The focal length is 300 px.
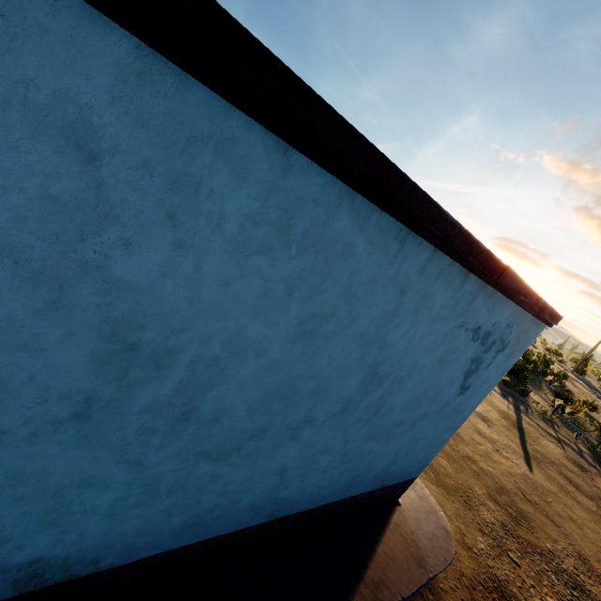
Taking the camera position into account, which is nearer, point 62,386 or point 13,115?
point 13,115

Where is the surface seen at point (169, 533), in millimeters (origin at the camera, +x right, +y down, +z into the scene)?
(-1331, 2371, 3053)

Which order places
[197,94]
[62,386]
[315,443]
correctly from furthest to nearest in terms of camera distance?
[315,443] → [62,386] → [197,94]

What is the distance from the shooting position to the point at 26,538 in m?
2.20

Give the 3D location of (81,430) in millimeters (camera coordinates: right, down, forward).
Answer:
(-1424, 844, 1951)

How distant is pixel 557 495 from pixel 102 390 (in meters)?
15.6

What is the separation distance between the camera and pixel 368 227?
2.23 meters

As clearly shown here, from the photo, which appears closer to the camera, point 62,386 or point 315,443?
point 62,386

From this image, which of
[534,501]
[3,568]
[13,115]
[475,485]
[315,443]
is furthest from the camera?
[534,501]

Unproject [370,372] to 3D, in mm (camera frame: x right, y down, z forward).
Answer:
(771, 792, 3312)

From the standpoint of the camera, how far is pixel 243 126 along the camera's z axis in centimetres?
150

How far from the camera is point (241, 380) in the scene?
2.42 meters

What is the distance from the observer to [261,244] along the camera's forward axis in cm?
188

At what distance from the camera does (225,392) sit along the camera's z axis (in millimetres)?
2400

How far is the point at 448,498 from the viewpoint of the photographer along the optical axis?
7754 mm

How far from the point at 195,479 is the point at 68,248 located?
236 centimetres

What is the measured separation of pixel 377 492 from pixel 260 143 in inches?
248

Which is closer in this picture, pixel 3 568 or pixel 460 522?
pixel 3 568

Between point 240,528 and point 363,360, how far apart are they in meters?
2.70

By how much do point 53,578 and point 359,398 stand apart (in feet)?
10.5

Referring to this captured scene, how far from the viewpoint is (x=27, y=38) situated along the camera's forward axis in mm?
1049

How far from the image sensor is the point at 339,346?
2.81 meters

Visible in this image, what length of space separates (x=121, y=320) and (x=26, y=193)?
0.73 meters
